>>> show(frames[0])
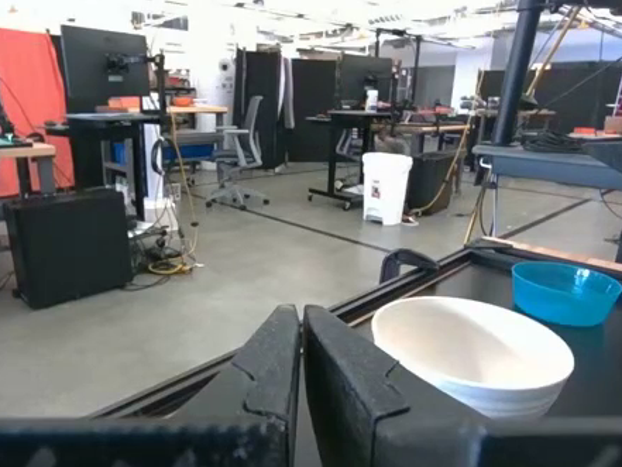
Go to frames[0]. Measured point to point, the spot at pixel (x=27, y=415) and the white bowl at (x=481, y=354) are 1.69 m apart.
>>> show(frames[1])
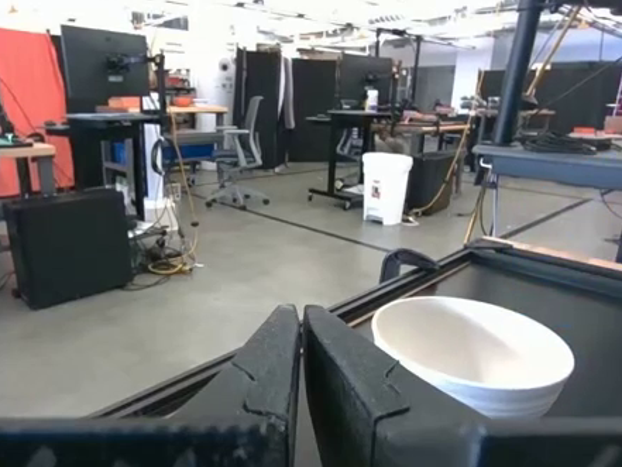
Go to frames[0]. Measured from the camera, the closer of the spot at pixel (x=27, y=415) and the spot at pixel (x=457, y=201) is the spot at pixel (x=27, y=415).
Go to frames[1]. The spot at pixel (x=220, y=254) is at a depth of 3.23 m.
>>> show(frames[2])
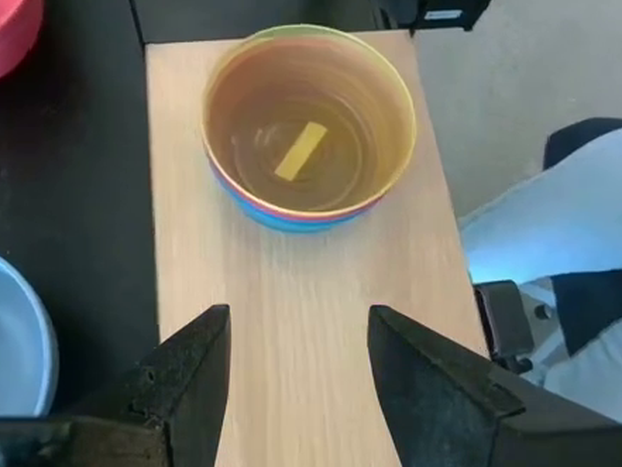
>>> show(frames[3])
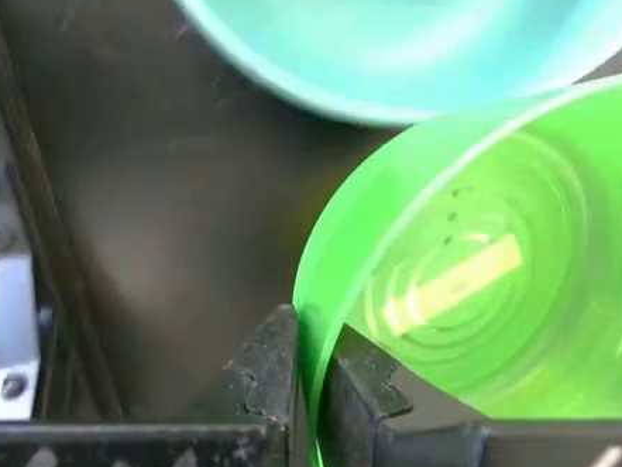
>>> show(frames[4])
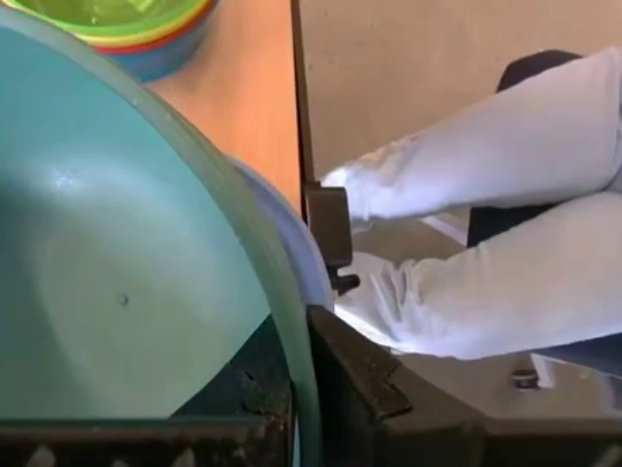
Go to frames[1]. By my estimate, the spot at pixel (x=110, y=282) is 2.52 m from the camera.
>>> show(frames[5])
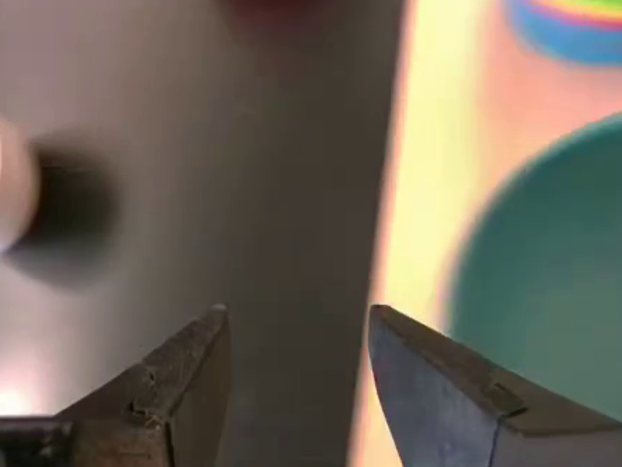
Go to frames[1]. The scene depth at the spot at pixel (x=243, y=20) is 5.83 m.
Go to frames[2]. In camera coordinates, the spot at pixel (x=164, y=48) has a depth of 0.32 m.
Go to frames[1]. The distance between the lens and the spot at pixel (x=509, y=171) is 1.10 m.
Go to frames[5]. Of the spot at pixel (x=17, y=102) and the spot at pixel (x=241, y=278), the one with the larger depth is the spot at pixel (x=17, y=102).
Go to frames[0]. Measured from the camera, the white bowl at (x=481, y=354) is 0.42 m away.
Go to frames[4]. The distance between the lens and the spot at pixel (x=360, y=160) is 0.71 m.
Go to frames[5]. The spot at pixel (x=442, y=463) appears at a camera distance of 0.07 m.
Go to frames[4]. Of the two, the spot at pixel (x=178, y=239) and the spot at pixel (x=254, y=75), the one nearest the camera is the spot at pixel (x=178, y=239).
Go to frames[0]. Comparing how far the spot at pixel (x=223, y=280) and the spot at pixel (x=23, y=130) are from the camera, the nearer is the spot at pixel (x=223, y=280).
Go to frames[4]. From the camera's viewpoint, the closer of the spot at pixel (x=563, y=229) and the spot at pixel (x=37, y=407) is the spot at pixel (x=37, y=407).
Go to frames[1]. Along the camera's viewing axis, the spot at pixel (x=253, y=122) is 4.62 m out.
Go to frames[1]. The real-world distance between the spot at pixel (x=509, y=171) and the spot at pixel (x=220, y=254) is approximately 2.41 m.
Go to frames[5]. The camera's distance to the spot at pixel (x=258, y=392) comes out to 0.30 m.
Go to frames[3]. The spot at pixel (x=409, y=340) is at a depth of 0.14 m.
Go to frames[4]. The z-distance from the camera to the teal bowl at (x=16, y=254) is 0.13 m.
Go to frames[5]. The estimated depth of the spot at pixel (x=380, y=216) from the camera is 0.30 m.
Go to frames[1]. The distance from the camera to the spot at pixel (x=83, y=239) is 2.35 m.
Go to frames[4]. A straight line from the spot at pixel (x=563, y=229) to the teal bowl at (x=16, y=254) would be 0.63 m long.
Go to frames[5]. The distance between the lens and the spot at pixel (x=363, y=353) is 0.29 m.
